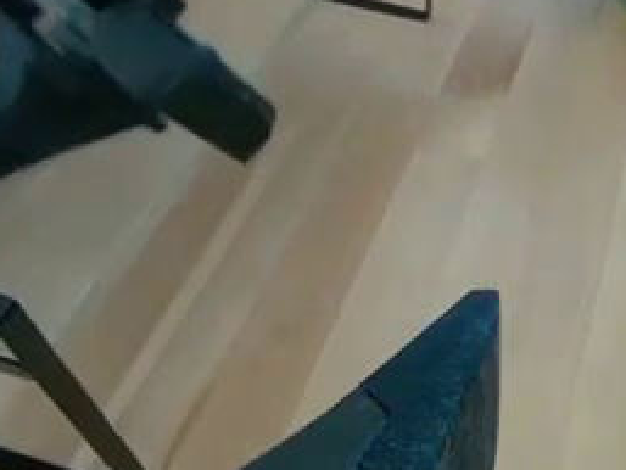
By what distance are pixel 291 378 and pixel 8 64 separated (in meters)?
0.234

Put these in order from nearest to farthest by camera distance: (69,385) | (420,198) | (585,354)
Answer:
(69,385) < (585,354) < (420,198)

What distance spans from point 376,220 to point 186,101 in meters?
0.286

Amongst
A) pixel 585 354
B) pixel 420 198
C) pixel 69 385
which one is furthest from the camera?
pixel 420 198

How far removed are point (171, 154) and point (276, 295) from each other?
6.02 inches

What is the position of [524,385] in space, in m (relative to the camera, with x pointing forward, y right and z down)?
(0.425, 0.116, 0.084)

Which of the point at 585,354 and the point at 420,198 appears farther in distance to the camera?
the point at 420,198

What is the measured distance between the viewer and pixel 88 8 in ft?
0.831

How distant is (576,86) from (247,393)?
318 mm

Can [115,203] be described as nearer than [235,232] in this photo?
Yes

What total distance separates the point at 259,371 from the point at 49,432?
10.6cm

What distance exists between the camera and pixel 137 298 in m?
0.495

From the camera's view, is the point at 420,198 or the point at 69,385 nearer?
the point at 69,385

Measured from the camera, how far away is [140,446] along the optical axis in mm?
439

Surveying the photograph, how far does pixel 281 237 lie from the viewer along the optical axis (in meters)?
0.508

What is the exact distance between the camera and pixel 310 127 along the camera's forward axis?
1.842ft

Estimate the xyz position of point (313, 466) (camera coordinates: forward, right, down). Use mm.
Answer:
(63, 0, 17)

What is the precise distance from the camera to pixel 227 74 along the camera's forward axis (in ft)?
0.773

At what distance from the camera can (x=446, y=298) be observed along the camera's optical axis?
1.526 ft

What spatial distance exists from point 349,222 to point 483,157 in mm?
103

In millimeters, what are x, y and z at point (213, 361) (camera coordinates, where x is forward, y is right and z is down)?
(462, -51, 69)

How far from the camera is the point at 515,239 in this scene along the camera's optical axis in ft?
1.586

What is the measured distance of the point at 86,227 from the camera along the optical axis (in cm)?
33.3
